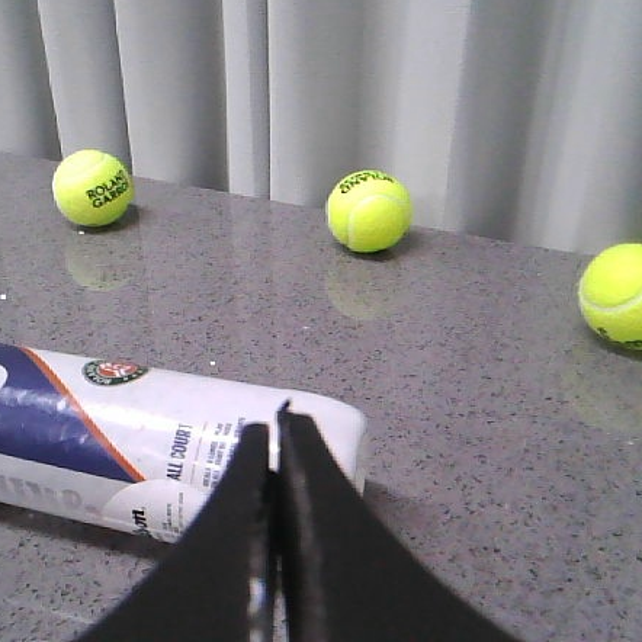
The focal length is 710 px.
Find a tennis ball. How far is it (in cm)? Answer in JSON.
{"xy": [639, 289], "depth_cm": 43.8}
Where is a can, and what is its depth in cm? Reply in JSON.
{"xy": [116, 445], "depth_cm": 29.3}
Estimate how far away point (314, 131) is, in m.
0.65
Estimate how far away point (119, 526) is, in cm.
30.1
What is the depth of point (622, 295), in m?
0.44
